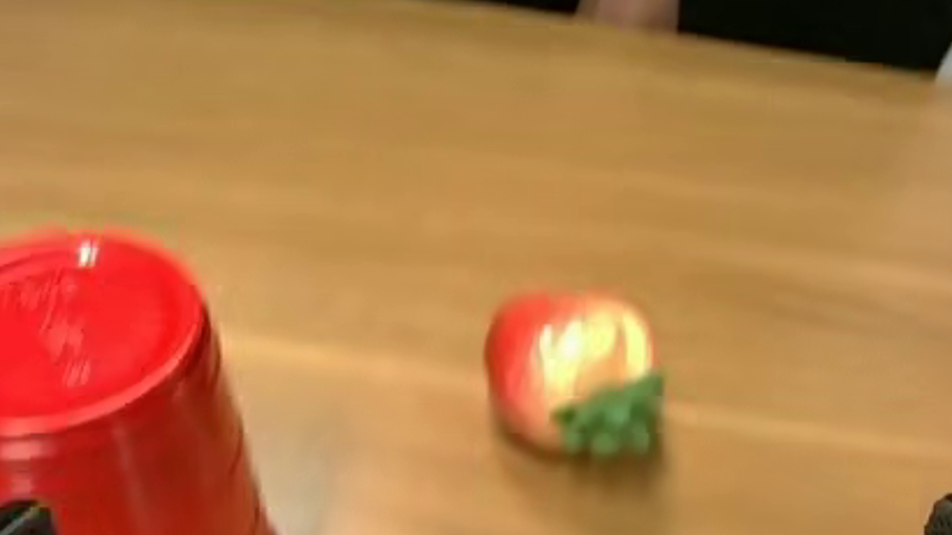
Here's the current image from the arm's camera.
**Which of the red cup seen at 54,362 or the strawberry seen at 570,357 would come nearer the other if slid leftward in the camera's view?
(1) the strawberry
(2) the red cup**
1

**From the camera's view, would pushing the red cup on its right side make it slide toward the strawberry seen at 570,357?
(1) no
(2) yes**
1

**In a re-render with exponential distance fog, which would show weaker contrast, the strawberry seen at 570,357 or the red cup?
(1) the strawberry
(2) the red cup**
1

